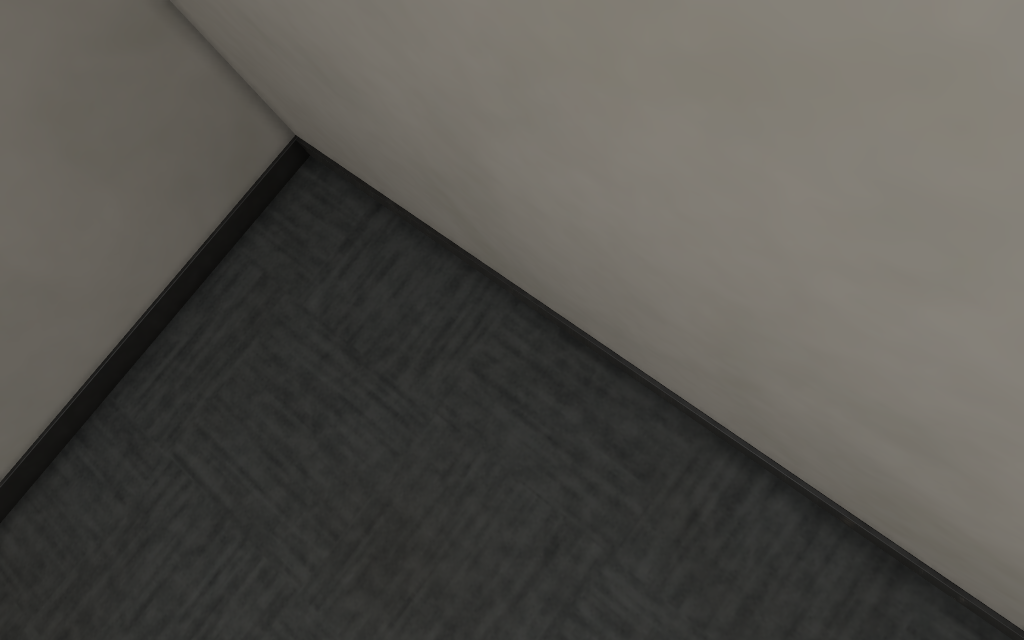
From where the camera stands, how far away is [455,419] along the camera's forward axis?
4.600 ft

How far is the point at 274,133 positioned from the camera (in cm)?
157.0

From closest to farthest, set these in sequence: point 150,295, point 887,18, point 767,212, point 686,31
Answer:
point 887,18 < point 686,31 < point 767,212 < point 150,295

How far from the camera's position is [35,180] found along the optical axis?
3.865 feet

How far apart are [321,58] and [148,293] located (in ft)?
3.30

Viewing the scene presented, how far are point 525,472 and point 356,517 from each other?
40.7 centimetres

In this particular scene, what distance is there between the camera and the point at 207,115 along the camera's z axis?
139.1 centimetres

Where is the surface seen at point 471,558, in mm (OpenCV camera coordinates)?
(-88, 519, 1309)

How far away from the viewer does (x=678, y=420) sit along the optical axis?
130.5 centimetres

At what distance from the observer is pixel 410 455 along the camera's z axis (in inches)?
55.08

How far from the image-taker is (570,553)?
4.175 ft

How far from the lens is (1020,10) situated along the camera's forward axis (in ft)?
0.70

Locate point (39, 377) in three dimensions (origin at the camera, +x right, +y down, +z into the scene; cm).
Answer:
(-112.0, 13.6, 142.6)

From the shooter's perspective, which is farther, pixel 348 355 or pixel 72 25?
pixel 348 355

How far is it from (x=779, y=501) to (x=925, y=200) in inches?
41.30

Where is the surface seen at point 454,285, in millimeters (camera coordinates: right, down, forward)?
(-143, -86, 1498)

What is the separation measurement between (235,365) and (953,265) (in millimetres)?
1554

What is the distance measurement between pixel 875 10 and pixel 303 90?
1038 mm

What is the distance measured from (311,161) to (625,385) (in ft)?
3.50

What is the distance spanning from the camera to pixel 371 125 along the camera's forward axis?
98.6cm

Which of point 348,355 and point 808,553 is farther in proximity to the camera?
point 348,355

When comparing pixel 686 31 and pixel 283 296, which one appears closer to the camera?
pixel 686 31

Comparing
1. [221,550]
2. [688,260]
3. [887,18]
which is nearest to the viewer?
[887,18]
